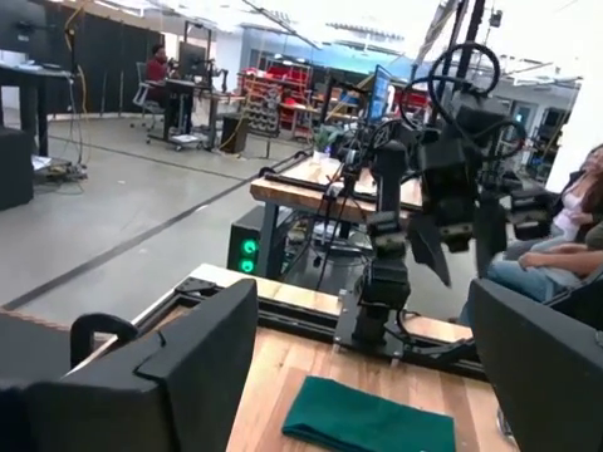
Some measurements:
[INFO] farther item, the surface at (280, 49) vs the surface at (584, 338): The surface at (280, 49).
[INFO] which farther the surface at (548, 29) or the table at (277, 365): The surface at (548, 29).
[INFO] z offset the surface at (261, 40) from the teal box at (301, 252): Not in the image.
